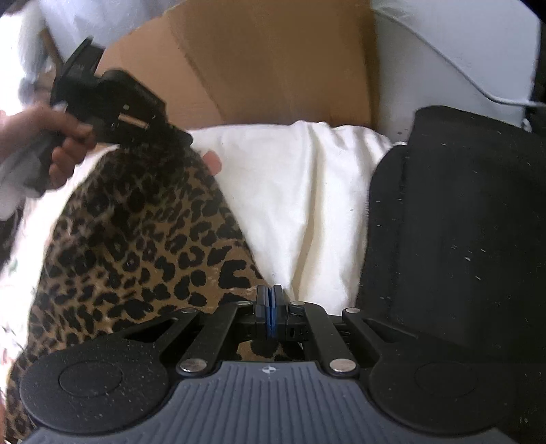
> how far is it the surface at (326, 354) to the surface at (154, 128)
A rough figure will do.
~11in
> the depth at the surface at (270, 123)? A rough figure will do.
Looks like 13in.
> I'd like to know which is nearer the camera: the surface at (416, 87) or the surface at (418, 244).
That's the surface at (418, 244).
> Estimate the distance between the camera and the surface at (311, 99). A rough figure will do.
Roughly 10in.
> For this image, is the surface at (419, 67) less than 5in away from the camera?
No
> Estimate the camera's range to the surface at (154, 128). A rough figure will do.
10in or so.
